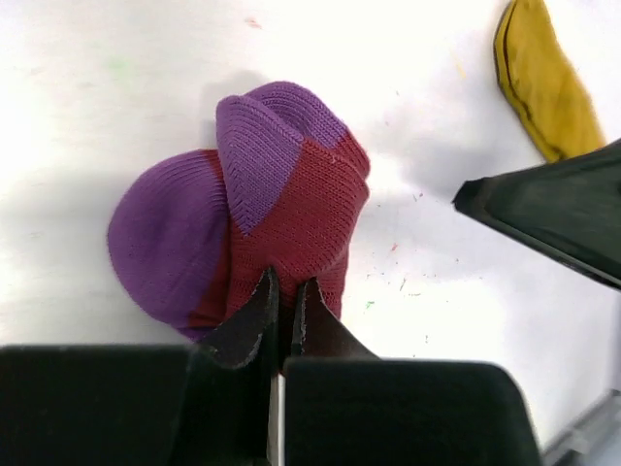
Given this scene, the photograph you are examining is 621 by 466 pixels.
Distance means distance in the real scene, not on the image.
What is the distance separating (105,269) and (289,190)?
7.9 centimetres

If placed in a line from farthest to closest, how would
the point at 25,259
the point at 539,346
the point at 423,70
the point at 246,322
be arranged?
the point at 539,346
the point at 423,70
the point at 25,259
the point at 246,322

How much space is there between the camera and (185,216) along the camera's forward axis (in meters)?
0.14

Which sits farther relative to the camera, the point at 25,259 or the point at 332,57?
the point at 332,57

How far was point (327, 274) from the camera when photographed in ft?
0.47

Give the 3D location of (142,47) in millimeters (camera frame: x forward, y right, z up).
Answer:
(147, -65, 74)

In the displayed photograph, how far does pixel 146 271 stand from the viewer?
0.14 metres

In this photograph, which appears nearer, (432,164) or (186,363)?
(186,363)

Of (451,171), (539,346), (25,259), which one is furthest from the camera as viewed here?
(539,346)

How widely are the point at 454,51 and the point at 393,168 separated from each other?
103 millimetres

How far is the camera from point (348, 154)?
14.0 cm

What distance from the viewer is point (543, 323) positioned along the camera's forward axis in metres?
0.39

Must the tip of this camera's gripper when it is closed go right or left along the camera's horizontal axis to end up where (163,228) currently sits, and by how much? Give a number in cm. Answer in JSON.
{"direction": "left", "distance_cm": 4.8}

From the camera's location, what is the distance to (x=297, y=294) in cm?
12.0

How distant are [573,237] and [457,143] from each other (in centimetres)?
18.2

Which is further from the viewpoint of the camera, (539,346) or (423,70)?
(539,346)

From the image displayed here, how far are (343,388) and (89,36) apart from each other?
15.8cm

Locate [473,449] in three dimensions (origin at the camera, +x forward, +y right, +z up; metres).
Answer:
(0.029, 0.013, -0.017)

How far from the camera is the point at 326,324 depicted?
0.09m

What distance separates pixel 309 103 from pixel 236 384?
4.30 inches

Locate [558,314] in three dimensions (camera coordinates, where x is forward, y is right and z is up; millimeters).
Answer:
(412, 274, -86)

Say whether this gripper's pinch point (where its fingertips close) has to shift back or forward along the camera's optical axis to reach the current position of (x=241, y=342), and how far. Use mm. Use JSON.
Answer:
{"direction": "back", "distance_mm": 69}

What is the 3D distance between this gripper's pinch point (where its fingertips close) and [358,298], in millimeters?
89

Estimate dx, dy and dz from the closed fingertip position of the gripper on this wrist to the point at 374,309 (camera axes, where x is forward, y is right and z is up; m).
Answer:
(0.088, 0.047, -0.028)

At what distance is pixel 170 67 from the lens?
154 mm

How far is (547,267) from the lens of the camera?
0.39m

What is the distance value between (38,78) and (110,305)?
3.35 inches
